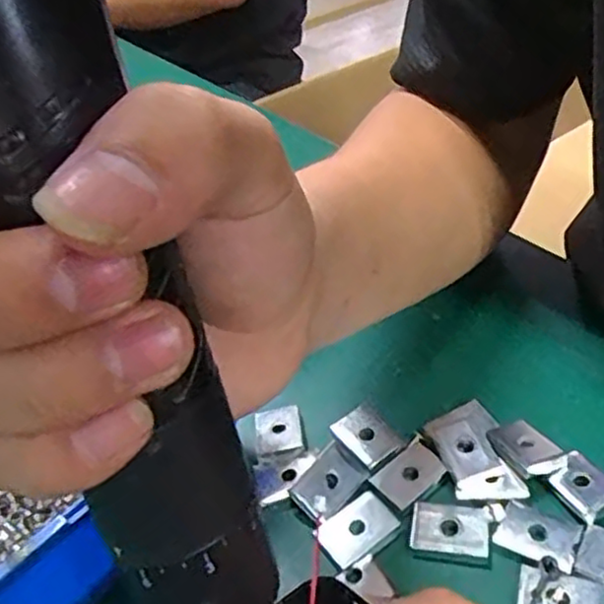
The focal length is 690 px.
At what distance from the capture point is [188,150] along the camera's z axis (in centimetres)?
11.2

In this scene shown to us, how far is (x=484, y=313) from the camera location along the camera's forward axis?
0.347m

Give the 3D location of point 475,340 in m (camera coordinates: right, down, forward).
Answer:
(0.086, 0.019, 0.336)

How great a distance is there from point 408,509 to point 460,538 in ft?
0.073

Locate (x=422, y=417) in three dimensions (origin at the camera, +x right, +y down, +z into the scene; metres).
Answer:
(0.053, 0.050, 0.304)

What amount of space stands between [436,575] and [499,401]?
0.277 ft

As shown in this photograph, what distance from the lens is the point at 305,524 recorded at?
0.270 meters

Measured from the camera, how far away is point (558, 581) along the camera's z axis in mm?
236

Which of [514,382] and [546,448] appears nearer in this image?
[546,448]

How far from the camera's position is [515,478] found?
269mm

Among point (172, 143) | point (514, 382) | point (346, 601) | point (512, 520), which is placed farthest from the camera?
point (514, 382)

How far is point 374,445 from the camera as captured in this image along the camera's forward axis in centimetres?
29.3

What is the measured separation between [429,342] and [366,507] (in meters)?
0.094

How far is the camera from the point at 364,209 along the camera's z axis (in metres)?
0.235

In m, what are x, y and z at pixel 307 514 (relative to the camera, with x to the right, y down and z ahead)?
(0.003, 0.080, 0.271)

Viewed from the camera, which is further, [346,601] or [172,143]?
[346,601]

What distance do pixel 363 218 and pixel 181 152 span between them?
12.8cm

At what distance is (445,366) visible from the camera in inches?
12.80

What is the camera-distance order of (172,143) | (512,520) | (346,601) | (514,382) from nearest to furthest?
1. (172,143)
2. (346,601)
3. (512,520)
4. (514,382)

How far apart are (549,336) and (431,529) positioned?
0.399ft

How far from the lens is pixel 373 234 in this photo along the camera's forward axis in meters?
0.234

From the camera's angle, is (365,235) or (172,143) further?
(365,235)
